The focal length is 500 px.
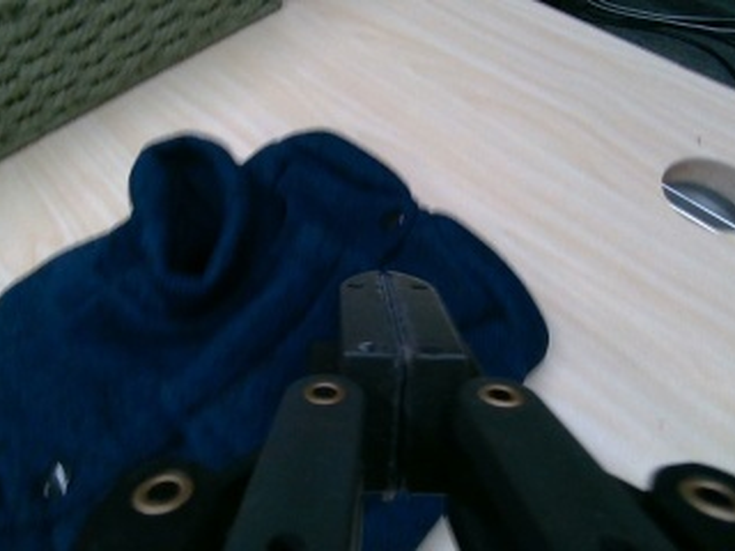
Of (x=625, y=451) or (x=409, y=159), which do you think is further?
(x=409, y=159)

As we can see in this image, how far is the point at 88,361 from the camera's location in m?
0.211

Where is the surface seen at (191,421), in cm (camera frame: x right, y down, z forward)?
(-7.2, 6.0, 20.0)

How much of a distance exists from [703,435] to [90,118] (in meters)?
0.352

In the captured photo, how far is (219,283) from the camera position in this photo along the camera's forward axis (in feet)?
0.741

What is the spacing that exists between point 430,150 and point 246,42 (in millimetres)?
156

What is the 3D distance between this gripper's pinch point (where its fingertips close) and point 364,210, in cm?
14.2

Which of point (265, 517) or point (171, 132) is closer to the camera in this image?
point (265, 517)

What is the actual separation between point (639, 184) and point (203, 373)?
238mm

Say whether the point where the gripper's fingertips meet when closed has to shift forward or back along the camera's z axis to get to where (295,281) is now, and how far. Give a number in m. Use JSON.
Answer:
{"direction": "forward", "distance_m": 0.116}

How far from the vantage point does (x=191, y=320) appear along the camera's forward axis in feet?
0.740

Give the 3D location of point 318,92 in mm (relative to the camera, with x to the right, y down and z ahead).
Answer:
(-31, -113, 307)

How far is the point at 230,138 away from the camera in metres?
0.286

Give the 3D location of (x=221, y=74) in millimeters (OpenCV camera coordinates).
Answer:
(-95, -130, 317)

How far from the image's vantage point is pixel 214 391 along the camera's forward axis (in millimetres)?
207

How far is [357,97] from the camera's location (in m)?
0.304

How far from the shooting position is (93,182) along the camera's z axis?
0.268 metres

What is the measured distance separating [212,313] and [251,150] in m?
0.104

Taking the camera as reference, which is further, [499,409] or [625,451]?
[625,451]

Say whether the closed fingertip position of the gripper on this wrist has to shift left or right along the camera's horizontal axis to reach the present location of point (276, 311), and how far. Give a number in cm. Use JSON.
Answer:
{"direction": "left", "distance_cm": 4.2}

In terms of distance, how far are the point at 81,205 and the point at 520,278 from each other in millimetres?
229

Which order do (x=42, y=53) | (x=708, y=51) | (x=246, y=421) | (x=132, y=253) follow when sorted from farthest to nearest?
(x=708, y=51), (x=42, y=53), (x=132, y=253), (x=246, y=421)

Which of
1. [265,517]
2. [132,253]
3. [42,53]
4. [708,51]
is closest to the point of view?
[265,517]

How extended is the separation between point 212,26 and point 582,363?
0.298m

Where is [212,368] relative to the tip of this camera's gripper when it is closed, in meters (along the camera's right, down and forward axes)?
(-0.067, 0.033, 0.097)

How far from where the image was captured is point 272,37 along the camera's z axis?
33.7 centimetres

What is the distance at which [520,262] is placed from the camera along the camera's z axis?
242 millimetres
